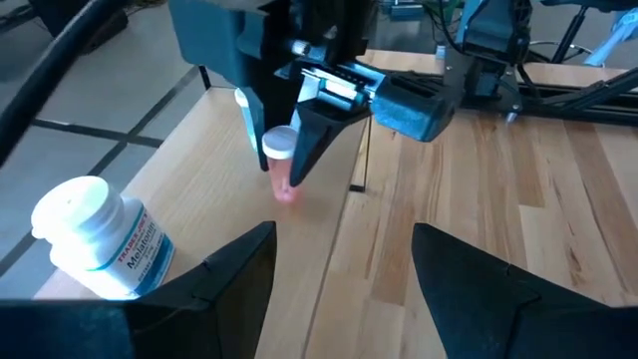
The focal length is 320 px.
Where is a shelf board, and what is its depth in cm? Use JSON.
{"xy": [200, 179], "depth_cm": 29.3}
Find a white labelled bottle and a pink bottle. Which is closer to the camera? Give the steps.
White labelled bottle: at (95, 239), depth ≈ 17.2 cm
Pink bottle: at (284, 179), depth ≈ 25.0 cm
Depths: 17.2 < 25.0
Closer to the camera: white labelled bottle
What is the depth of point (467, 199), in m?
0.44
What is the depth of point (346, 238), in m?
0.41
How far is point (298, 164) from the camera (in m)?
0.23
